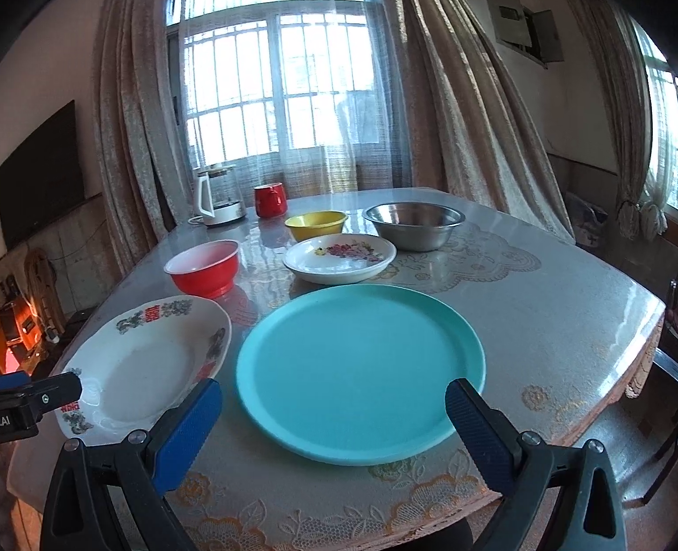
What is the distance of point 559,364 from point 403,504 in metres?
0.188

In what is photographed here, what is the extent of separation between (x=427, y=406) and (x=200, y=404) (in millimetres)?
150

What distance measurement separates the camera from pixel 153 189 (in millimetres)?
899

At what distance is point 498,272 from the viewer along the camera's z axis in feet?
1.121

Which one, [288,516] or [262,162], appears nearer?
[288,516]

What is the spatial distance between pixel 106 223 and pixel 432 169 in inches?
65.47

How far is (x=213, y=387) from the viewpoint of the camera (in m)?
0.096

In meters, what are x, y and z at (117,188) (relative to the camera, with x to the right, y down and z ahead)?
(-1.013, -0.430, 0.899)

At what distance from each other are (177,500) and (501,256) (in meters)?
0.504

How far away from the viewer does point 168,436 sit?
0.195ft

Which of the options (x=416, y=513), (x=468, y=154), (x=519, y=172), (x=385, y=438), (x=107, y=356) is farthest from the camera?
(x=519, y=172)

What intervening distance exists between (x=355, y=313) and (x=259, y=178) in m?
1.057

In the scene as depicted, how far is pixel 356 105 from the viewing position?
3.729 feet

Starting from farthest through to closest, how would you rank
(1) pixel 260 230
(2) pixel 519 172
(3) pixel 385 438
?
(2) pixel 519 172, (1) pixel 260 230, (3) pixel 385 438

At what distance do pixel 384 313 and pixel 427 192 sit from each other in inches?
30.38

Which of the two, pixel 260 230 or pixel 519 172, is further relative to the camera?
pixel 519 172

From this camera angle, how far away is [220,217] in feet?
2.288

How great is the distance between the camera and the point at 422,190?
3.142 feet

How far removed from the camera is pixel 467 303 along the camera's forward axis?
28.2 centimetres

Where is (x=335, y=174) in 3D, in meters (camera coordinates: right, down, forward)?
(-0.013, -0.470, 1.200)

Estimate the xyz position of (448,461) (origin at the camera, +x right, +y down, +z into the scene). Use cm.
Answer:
(6.9, 11.2, 12.9)

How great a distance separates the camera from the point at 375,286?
303mm

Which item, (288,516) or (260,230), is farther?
(260,230)
